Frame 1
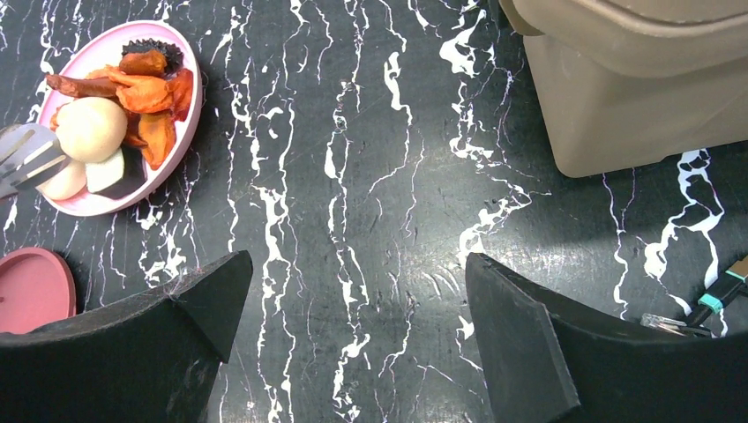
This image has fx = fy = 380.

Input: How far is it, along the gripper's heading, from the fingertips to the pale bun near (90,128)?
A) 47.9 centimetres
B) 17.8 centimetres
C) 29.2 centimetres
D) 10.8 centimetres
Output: B)
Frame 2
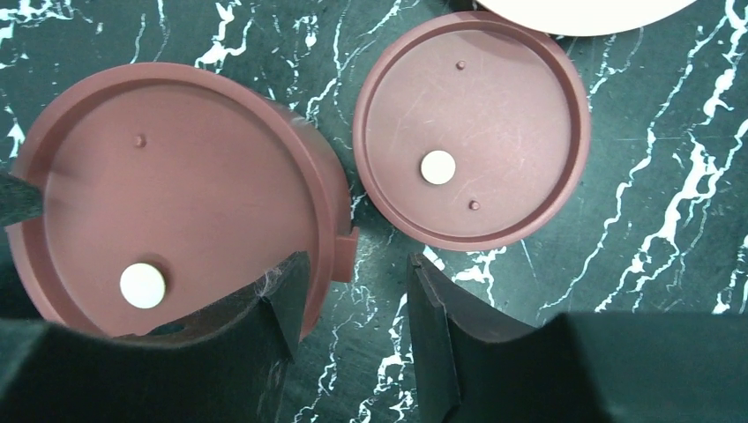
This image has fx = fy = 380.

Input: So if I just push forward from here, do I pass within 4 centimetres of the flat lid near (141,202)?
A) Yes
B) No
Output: B)
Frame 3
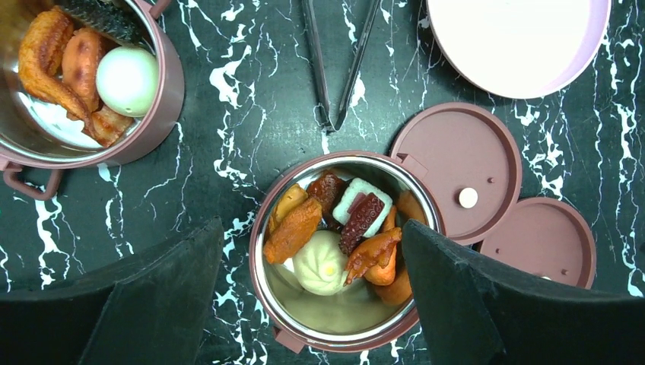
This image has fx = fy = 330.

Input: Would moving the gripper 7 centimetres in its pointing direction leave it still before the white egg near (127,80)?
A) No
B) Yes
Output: B)
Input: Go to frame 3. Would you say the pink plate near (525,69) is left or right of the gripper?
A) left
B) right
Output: B)
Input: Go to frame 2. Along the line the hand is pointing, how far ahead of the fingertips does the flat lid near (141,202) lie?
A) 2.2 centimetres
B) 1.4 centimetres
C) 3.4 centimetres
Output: C)
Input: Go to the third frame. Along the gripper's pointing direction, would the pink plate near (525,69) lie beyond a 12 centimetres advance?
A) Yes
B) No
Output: A)
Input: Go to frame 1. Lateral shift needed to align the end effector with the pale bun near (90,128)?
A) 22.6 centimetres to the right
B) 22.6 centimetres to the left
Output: B)
